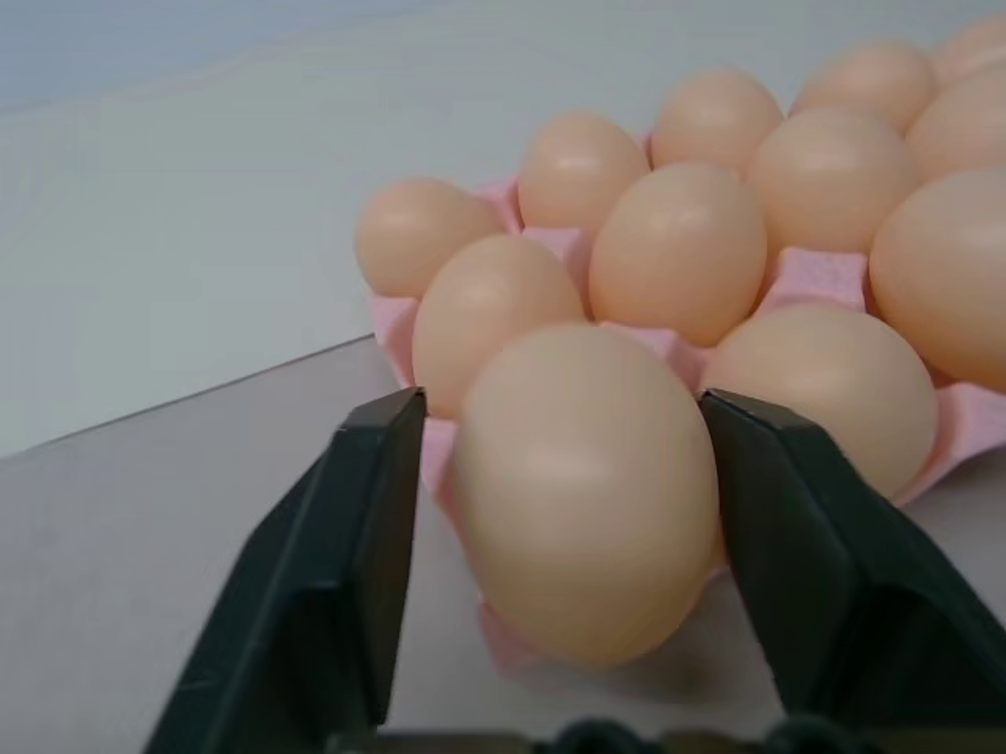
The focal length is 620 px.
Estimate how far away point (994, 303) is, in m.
0.11
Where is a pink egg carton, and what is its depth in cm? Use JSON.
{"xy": [811, 274], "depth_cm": 13.1}
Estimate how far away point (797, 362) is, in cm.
10.0
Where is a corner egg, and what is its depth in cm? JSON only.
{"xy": [585, 486], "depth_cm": 8.2}
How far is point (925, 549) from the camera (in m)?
0.07
